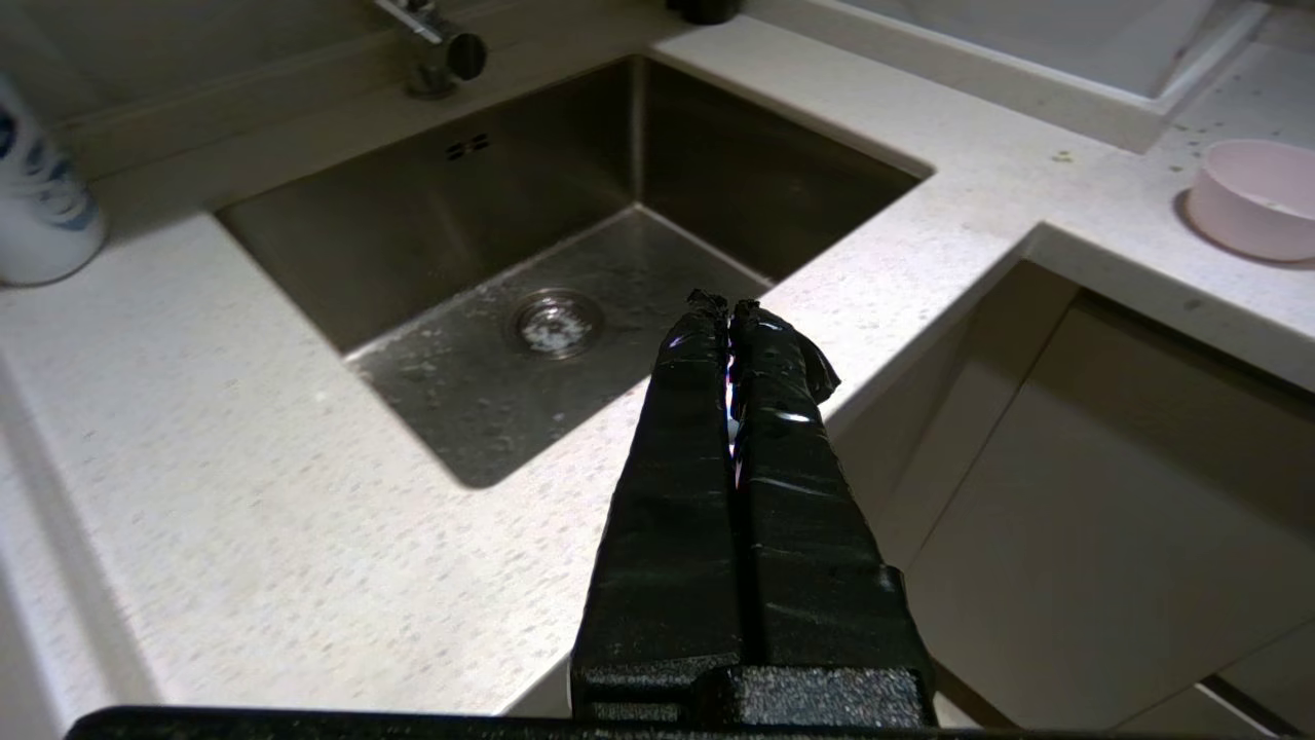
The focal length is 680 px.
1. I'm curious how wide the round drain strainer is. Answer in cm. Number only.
10.4
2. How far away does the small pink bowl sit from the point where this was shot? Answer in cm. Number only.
51.6
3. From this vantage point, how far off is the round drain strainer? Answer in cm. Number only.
77.2
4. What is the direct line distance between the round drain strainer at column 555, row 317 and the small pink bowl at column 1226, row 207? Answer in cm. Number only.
61.5
